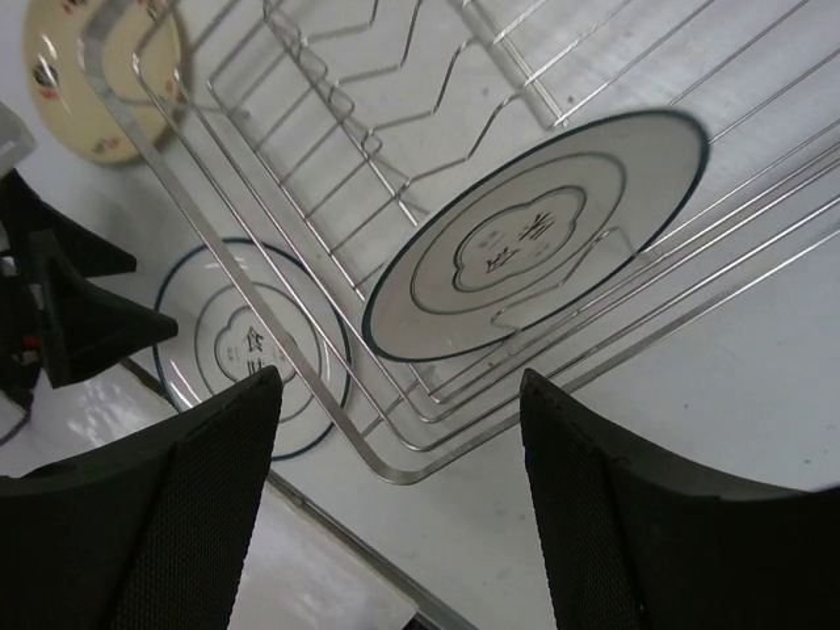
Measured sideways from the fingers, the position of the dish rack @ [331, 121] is 0.059 m left.
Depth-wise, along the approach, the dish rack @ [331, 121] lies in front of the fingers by 0.259 m.
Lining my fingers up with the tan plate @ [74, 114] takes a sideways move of 0.280 m left.
